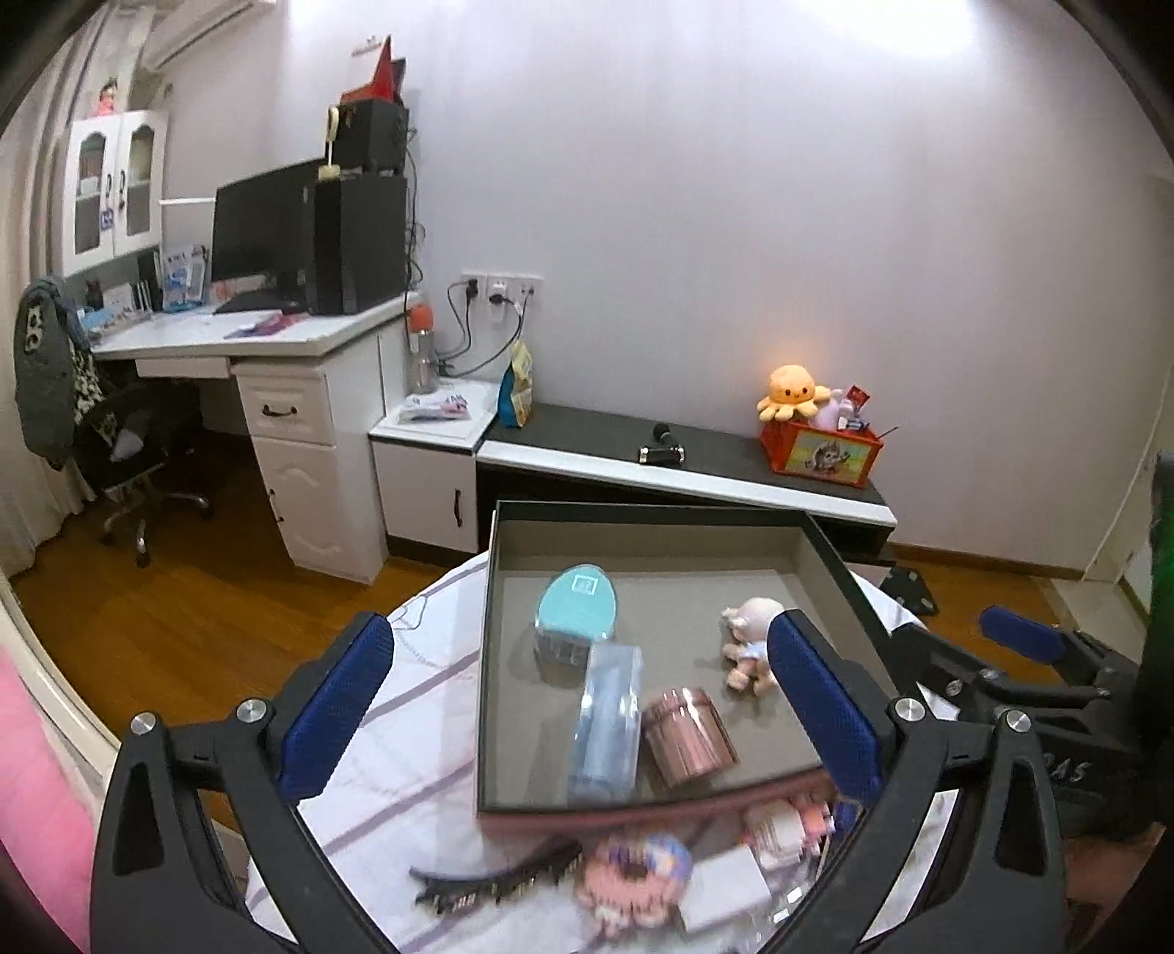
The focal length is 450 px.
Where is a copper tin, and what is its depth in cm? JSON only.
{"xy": [687, 737], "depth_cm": 21.1}
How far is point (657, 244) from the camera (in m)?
1.11
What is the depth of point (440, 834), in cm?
18.1
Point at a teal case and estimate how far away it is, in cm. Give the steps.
Position in the image: (577, 607)
Opposite edges: (537, 608), (615, 619)
Apparent size = √((615 - 537)² + (619 - 608)²) = 79 px
Real size ≈ 5.1 cm
Depth = focal length × real size / apparent size = 450 × 5.1 / 79 = 29.1 cm
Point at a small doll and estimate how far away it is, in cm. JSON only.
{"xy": [743, 624], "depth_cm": 29.2}
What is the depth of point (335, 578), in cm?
121.1
